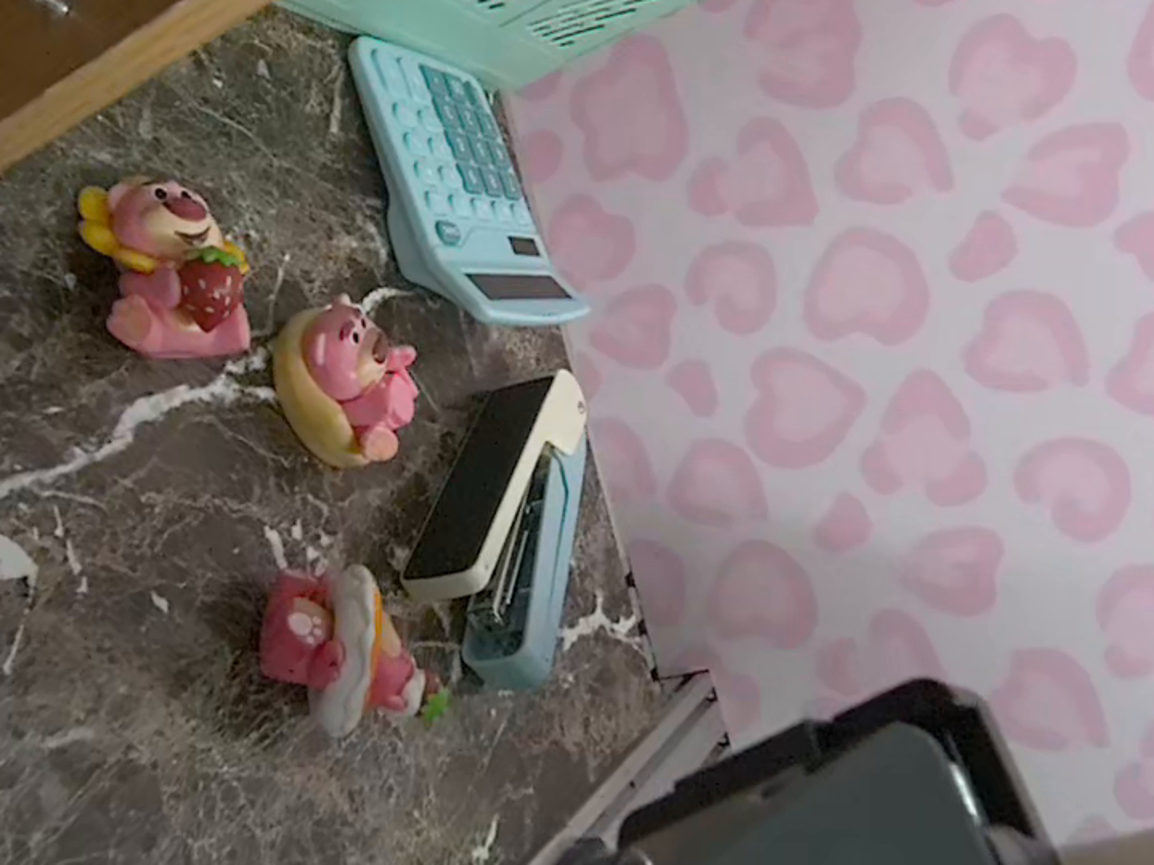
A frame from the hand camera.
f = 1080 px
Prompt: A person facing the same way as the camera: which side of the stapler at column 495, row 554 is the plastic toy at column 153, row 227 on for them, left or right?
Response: Left.

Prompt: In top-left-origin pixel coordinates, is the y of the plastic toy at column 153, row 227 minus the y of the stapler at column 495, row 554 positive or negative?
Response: Negative.

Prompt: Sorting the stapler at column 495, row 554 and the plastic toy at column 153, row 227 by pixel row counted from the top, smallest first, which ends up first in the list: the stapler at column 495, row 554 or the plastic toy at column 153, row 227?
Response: The plastic toy.

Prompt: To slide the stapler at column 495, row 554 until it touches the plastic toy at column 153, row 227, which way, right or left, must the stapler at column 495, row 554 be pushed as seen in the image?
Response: Left.

